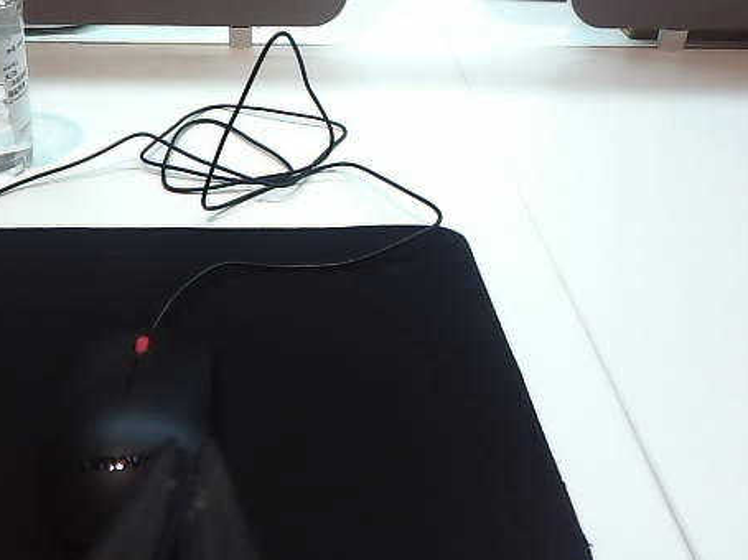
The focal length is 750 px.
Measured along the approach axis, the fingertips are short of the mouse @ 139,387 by 0.14 m.
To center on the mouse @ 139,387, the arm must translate left.
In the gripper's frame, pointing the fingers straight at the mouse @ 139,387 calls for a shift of 0.04 m to the left and 0.13 m down.
